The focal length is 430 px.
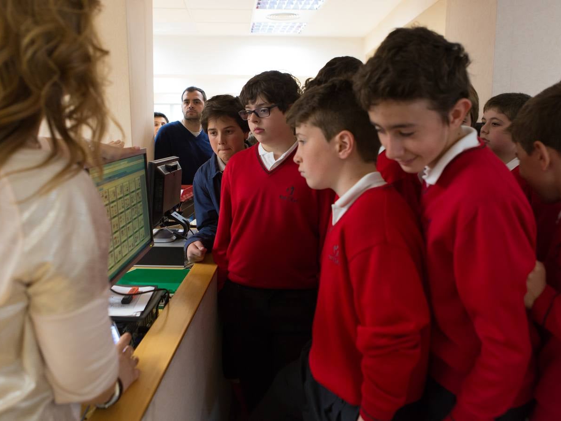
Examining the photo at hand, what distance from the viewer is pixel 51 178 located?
0.52 m

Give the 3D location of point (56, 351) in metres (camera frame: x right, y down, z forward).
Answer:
(-0.29, 0.18, 0.57)

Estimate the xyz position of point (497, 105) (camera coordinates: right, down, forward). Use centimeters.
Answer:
(98, -47, 188)

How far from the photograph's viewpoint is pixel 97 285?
1.88ft

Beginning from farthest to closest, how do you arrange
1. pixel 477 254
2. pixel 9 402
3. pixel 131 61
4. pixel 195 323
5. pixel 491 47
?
pixel 491 47, pixel 131 61, pixel 195 323, pixel 477 254, pixel 9 402

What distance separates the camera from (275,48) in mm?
7004

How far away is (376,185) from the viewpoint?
1005 mm

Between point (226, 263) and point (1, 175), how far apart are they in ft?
3.96

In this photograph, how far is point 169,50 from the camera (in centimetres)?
698

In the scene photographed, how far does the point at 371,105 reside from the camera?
3.03 feet

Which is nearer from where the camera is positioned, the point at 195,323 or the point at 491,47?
the point at 195,323

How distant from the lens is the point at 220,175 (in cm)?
192

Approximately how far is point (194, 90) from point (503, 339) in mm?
3542

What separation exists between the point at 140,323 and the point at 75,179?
74 centimetres

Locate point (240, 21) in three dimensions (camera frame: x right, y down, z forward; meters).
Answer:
(-0.55, -2.61, 5.91)

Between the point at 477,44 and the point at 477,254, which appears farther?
the point at 477,44

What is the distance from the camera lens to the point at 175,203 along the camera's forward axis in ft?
6.66

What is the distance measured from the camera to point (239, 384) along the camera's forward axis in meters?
1.83

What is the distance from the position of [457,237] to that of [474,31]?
3.00 meters

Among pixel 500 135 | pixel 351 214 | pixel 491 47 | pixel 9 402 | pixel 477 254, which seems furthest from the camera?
pixel 491 47

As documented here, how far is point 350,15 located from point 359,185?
5335 mm

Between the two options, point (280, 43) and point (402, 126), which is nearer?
point (402, 126)

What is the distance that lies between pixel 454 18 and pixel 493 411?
351 cm
